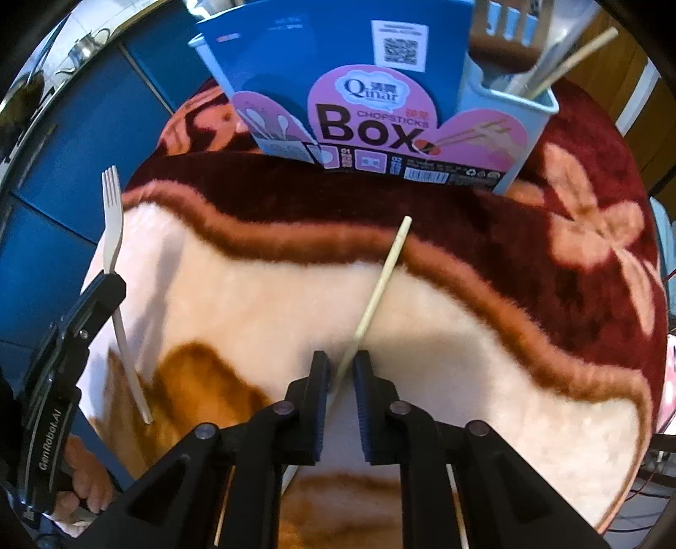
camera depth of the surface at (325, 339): 12.7 cm
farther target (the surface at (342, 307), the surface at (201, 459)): The surface at (342, 307)
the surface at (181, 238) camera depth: 16.2 cm
